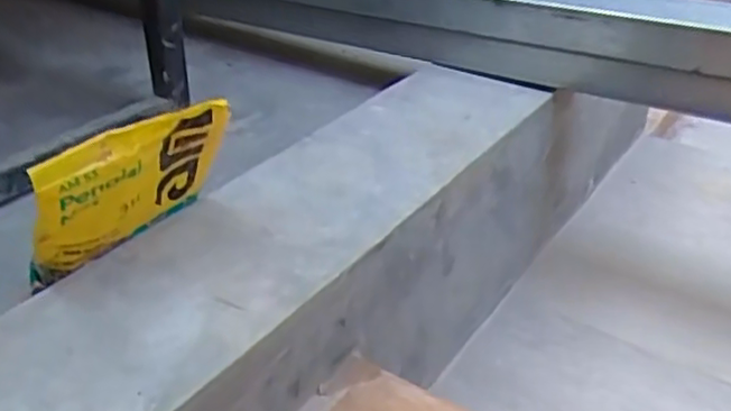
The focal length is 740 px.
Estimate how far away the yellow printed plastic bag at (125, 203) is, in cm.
55.8
